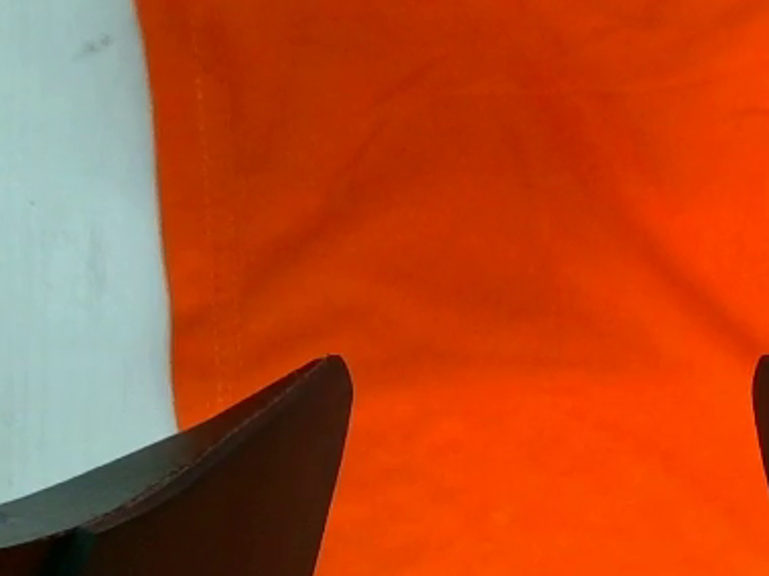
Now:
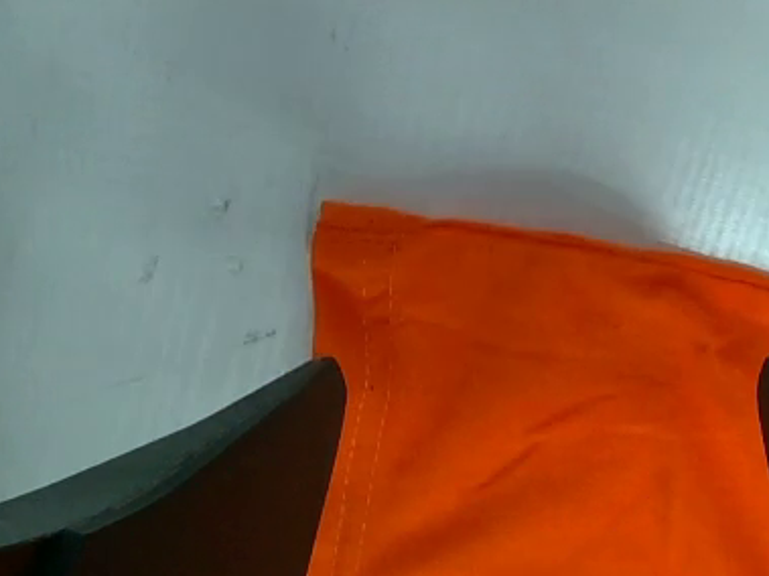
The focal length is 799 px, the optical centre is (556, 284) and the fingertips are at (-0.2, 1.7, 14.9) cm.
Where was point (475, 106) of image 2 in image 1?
out of view
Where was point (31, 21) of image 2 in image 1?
out of view
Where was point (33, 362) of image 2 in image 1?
out of view
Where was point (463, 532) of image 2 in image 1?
[332, 225]
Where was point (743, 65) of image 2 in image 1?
out of view
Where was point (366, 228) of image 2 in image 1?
out of view
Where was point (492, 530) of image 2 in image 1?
[359, 220]
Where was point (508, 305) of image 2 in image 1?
out of view
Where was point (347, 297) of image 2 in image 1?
out of view
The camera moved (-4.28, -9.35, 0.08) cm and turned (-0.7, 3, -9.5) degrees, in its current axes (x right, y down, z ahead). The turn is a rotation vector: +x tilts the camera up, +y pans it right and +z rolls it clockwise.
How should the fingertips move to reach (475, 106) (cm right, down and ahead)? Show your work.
Same point in image 1: out of view, so can't triangulate
Depth by eye ≈ 17.7 cm
Right of the camera = (x − centre x) × depth / focal length = (475 − 556) × 17.7 / 799 = -1.8 cm
Down from the camera = (y − centre y) × depth / focal length = (106 − 284) × 17.7 / 799 = -3.9 cm
From the fingertips = (right, down, depth) − fingertips = (-1.8, -3.9, 17.7) − (-0.2, 1.7, 14.9) = (-1.6, -5.6, 2.8) cm
Between the fingers? no
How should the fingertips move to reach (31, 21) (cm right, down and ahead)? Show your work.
Same point in image 1: out of view, so can't triangulate
Depth by eye ≈ 16.5 cm
Right of the camera ≈ -11.0 cm
Down from the camera ≈ -5.5 cm
From the fingertips = (right, down, depth) − fingertips = (-11.0, -5.5, 16.5) − (-0.2, 1.7, 14.9) = (-10.8, -7.2, 1.6) cm
Between the fingers? no
